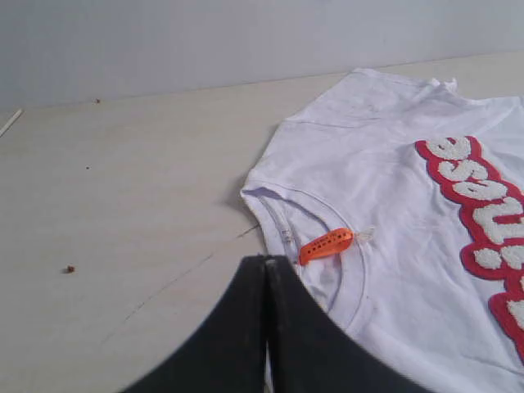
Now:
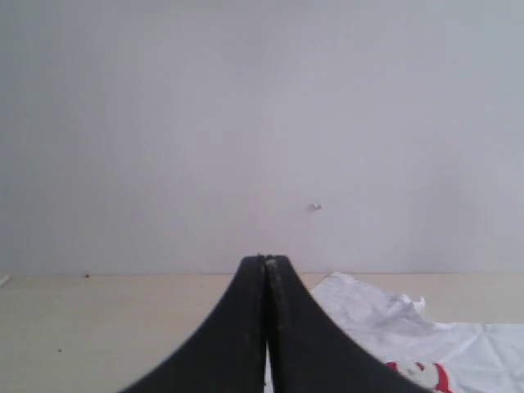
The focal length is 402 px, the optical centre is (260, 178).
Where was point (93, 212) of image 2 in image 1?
[81, 28]
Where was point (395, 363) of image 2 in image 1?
[423, 142]
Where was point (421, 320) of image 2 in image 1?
[452, 100]
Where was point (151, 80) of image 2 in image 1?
out of view
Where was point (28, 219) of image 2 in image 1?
[14, 45]
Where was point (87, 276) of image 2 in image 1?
[97, 101]
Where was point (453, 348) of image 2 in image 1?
[486, 122]
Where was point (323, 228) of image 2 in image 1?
[343, 16]
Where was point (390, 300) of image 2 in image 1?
[418, 87]
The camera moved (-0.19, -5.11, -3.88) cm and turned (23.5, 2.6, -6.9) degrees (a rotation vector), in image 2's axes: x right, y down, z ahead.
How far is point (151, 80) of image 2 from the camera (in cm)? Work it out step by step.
Match in image 1: out of view, so can't triangulate
Estimated depth ≈ 58.9 cm
